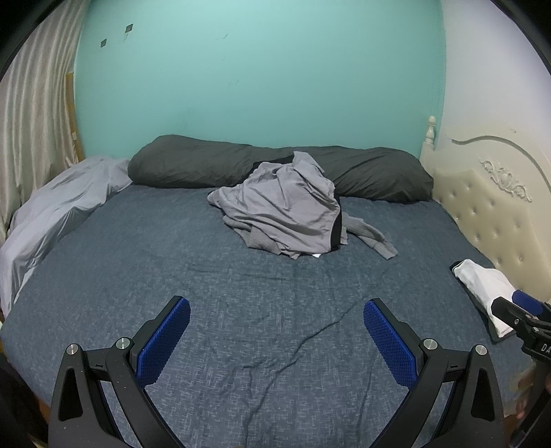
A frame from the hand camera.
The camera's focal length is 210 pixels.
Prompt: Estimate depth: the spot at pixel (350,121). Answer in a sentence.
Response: It's roughly 105.8 cm from the lens.

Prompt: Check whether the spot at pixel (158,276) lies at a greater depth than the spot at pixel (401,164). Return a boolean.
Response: false

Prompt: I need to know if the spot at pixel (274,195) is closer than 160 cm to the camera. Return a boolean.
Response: true

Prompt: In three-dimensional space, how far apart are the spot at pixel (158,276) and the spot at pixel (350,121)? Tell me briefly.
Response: Approximately 122.7 cm.

